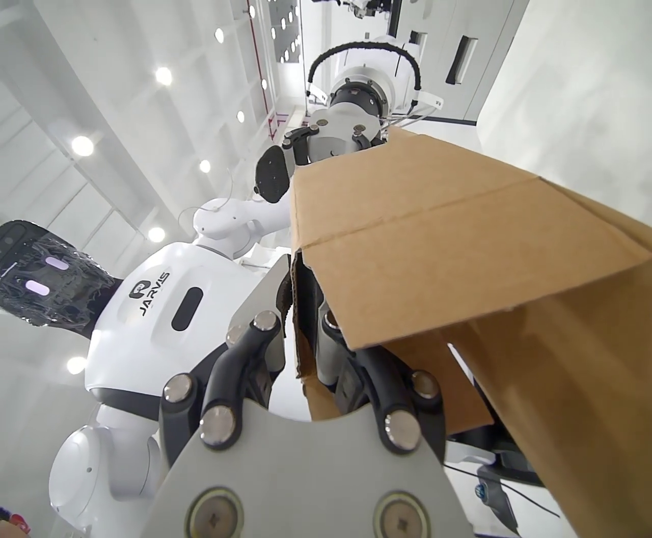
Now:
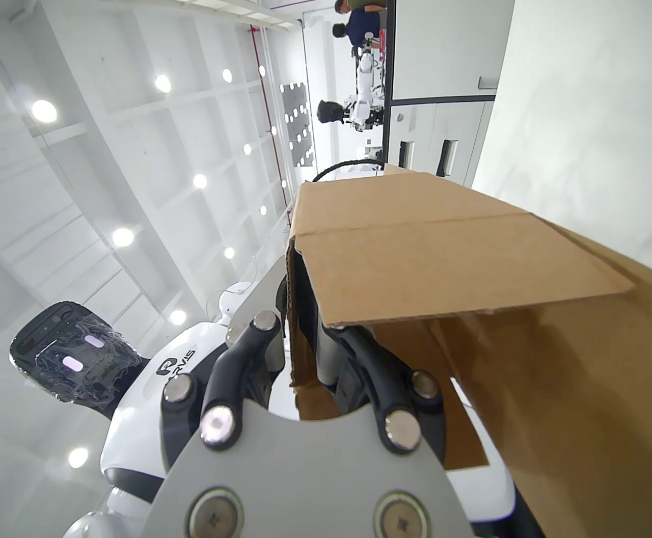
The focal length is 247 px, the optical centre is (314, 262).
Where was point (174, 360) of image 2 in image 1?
[147, 283]
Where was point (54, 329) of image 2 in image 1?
[10, 251]
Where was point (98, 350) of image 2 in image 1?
[62, 273]
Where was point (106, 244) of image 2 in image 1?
[65, 154]
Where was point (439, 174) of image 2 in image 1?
[449, 84]
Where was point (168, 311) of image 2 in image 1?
[145, 228]
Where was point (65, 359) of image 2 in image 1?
[28, 284]
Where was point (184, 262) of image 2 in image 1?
[155, 175]
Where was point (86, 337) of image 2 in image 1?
[47, 259]
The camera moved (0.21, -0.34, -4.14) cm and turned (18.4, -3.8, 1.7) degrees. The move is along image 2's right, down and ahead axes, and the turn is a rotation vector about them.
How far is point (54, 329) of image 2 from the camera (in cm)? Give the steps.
Match in image 1: (10, 251)
Lens distortion: too large to triangulate
Estimated depth ≈ 42.0 cm
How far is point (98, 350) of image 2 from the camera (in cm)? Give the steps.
Match in image 1: (62, 273)
Lens distortion: too large to triangulate
Estimated depth ≈ 44.0 cm
